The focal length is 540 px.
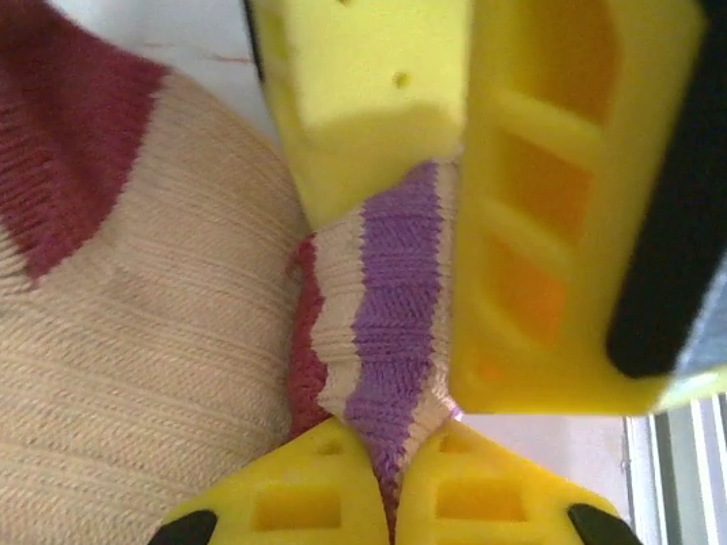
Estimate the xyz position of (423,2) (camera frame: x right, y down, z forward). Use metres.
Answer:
(0.010, -0.044, 0.085)

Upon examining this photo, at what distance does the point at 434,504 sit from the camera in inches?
2.63

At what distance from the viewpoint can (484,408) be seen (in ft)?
0.216

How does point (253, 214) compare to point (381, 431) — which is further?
point (253, 214)

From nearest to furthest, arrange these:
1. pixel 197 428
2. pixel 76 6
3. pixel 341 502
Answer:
pixel 341 502
pixel 197 428
pixel 76 6

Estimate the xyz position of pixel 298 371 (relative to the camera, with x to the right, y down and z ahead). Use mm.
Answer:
(-12, 18, 97)

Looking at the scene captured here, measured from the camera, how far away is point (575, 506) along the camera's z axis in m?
0.063

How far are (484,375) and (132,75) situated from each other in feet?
0.264

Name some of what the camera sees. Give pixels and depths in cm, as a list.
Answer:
- sock (113, 336): 8.8 cm

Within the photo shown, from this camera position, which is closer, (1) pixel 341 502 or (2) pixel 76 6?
(1) pixel 341 502

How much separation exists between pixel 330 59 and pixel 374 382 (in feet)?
0.168

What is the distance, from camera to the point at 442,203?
0.089 meters

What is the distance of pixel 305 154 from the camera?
9.3 cm

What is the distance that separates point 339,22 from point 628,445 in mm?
133

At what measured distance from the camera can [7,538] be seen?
0.252 feet

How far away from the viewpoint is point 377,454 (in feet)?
0.254

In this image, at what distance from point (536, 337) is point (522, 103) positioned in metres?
0.024

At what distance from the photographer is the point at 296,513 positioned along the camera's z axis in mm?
72
